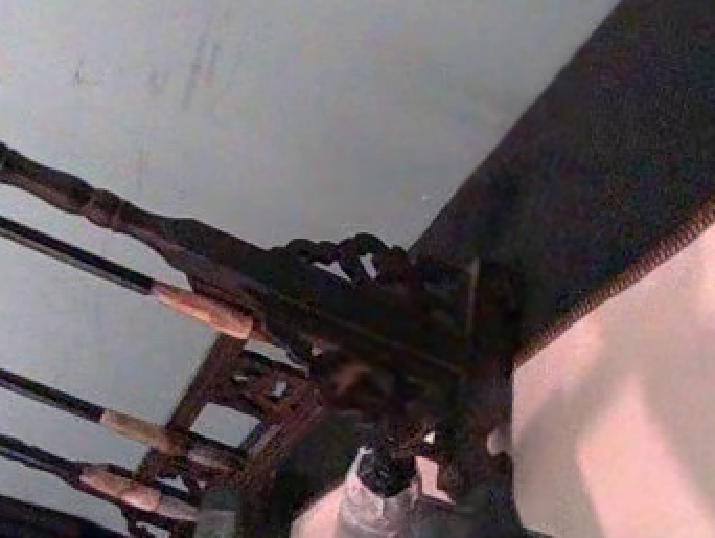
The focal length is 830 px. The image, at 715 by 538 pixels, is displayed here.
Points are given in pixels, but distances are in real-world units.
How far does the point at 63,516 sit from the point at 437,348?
0.947m

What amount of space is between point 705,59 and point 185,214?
350 millimetres

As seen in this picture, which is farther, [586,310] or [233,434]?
[233,434]

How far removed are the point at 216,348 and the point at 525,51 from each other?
20.3cm

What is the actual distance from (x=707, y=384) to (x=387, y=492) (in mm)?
99

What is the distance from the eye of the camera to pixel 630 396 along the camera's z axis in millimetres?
240

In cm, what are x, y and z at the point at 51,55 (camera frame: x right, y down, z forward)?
(-16.9, -11.8, 44.5)

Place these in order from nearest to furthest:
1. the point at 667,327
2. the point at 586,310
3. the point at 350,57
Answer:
the point at 667,327, the point at 586,310, the point at 350,57

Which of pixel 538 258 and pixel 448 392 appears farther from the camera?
pixel 538 258

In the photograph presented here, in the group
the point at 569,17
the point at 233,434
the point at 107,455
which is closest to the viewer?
the point at 569,17

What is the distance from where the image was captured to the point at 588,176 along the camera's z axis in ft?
1.061

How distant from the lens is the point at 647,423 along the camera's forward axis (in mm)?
229

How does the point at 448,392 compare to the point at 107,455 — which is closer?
the point at 448,392

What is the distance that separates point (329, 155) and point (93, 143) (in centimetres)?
14.9

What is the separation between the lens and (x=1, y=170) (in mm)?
268

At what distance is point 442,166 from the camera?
0.465 metres

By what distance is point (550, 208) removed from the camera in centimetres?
34.6

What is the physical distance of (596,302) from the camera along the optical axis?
27.4 centimetres

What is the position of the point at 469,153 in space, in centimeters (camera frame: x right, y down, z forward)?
(6.1, -6.3, 45.4)

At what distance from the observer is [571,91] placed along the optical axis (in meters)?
0.369

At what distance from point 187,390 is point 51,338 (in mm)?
385

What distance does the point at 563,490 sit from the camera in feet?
0.839

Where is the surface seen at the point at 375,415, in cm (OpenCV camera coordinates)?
(0.6, 5.0, 28.4)
